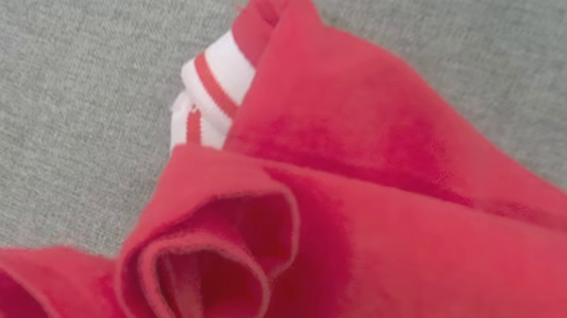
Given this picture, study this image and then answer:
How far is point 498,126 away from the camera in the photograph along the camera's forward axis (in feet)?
0.463

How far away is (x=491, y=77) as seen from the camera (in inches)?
5.70

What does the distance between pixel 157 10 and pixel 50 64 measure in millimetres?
36

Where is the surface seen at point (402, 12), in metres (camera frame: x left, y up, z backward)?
(-0.029, 0.037, -0.150)

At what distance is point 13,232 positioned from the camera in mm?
139

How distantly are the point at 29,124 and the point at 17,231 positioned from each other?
0.108ft

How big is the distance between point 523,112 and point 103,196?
0.108m

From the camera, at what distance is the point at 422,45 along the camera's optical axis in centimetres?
14.8

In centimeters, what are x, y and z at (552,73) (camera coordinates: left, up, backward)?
(-6.3, 2.0, -14.5)

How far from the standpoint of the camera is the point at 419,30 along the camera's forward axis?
14.9cm

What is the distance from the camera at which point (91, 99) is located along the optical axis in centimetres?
14.8

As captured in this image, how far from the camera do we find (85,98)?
148 millimetres

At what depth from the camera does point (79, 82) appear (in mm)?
149

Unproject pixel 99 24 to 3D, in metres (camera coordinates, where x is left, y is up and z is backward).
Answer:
(0.055, 0.041, -0.154)

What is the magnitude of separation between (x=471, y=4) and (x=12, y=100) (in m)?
0.129

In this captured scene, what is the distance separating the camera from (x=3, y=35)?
15.5 cm

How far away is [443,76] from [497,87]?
0.49 inches

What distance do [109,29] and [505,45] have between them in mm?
105
